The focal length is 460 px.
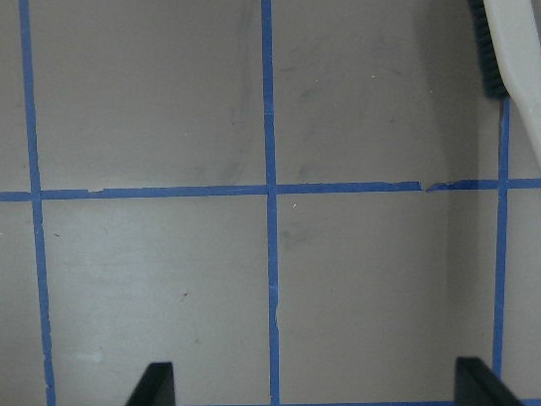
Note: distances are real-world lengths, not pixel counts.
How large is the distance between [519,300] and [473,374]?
40.8 centimetres

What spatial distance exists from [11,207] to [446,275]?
46.2 centimetres

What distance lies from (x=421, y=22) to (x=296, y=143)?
0.566ft

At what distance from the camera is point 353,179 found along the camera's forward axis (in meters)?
0.472

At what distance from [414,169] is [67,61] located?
370mm

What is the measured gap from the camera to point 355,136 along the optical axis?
46.7cm

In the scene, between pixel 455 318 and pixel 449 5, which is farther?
pixel 455 318

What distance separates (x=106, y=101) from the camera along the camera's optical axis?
0.470m

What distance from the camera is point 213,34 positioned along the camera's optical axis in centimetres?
46.0

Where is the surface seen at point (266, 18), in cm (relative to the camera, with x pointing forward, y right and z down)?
(45.7, -0.4, -18.4)

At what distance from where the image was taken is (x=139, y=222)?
1.587 ft

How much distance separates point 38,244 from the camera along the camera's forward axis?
1.606 feet

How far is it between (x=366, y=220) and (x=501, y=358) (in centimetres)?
21.1

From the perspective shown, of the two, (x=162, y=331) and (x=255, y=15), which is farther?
(x=162, y=331)

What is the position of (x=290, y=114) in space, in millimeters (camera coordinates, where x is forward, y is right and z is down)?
(466, 20, -90)

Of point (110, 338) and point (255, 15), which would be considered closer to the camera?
point (255, 15)

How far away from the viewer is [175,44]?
462 millimetres

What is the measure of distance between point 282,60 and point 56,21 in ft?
0.755

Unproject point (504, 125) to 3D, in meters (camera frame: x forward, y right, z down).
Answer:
(0.460, 0.238, -0.079)

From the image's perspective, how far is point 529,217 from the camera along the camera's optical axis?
0.470 meters

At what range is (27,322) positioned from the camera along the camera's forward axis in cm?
49.9
